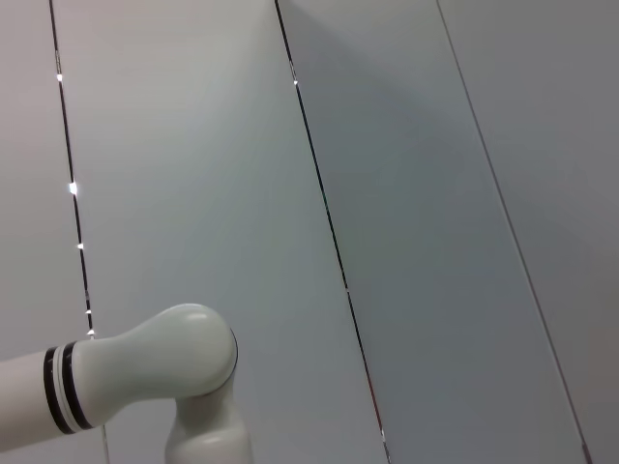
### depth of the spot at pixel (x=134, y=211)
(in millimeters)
900 mm

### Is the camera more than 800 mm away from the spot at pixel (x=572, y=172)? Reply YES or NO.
NO

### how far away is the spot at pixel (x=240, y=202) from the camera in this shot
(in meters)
0.968 m

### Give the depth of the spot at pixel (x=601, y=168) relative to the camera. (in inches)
20.8 in

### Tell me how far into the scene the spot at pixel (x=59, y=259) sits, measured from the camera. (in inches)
32.9 in

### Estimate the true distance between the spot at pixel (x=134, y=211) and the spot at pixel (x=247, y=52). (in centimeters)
38.1 cm

